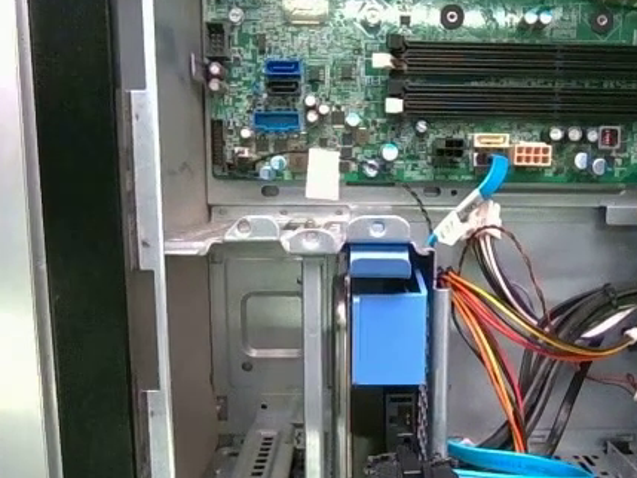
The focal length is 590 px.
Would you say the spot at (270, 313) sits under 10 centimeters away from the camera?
Nope
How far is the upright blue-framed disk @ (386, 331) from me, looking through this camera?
16.2 centimeters
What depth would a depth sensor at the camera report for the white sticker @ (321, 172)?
24.6 centimeters
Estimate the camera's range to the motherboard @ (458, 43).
28.6 centimeters
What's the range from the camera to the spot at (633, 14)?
28.3 centimeters
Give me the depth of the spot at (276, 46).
29.4 centimeters
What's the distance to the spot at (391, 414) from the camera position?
16.9 centimeters
